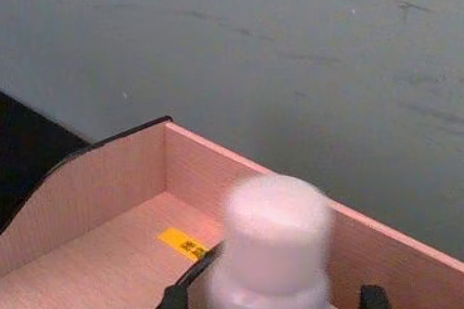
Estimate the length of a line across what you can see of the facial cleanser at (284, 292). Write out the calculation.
Physical size ≈ 4.4 cm
Edge pixels: (206, 292), (329, 293)
Apparent size = sqrt((329 - 206)^2 + (293 - 292)^2) = 123 px
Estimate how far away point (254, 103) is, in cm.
39.4
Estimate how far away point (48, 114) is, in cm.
62.6
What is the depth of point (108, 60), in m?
0.50
